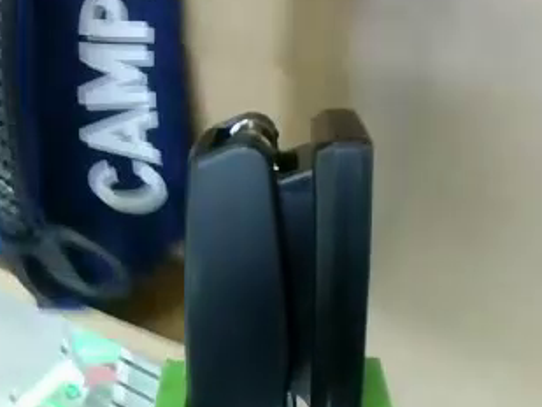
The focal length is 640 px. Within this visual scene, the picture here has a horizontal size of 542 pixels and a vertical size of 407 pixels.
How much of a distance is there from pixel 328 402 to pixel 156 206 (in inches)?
7.52

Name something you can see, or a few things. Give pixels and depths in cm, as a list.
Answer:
- black stapler (276, 334): 11.8 cm

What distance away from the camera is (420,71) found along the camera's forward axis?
0.283 meters

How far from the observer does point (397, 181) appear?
11.85 inches

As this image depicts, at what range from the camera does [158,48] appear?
30.1 cm

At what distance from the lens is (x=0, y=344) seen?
1.783 ft

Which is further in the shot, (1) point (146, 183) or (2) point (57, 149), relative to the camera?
(1) point (146, 183)

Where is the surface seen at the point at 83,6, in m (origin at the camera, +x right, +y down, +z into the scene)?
(-0.085, -0.091, 0.271)

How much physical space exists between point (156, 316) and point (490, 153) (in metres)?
0.170

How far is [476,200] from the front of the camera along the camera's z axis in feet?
0.949

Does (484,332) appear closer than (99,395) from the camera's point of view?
Yes

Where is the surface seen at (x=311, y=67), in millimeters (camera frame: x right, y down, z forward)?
(20, -65, 300)

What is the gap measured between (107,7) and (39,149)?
7.8cm

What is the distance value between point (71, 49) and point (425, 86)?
16.2 centimetres

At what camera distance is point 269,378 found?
0.398 feet

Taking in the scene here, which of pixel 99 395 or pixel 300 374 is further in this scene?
pixel 99 395

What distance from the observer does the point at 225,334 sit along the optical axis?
11.9 cm

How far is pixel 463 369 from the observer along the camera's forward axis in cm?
31.4
